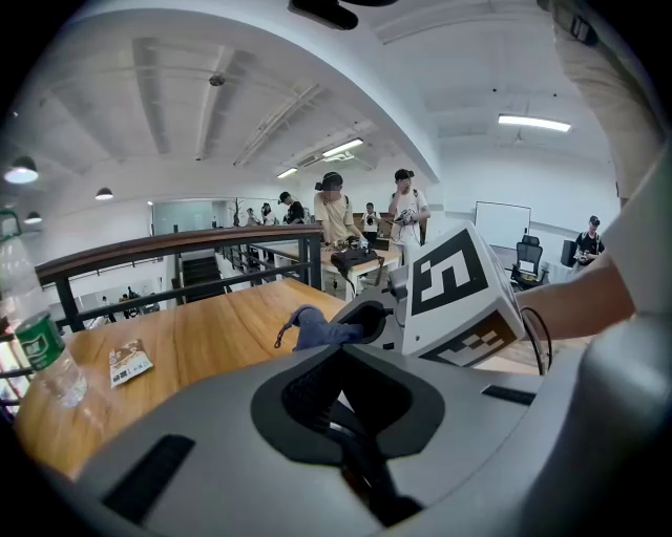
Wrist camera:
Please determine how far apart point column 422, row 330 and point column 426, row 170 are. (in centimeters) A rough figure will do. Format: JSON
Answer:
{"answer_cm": 345}
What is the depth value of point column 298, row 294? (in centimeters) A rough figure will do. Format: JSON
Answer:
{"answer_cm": 56}
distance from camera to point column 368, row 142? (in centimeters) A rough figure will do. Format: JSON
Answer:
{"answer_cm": 336}
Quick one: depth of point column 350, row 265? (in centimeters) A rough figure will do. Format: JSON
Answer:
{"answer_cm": 98}
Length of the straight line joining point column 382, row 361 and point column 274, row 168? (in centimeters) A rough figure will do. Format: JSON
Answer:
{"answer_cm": 682}
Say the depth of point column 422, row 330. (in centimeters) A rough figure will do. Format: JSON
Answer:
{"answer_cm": 8}
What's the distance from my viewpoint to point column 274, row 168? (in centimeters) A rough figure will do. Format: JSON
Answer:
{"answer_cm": 520}
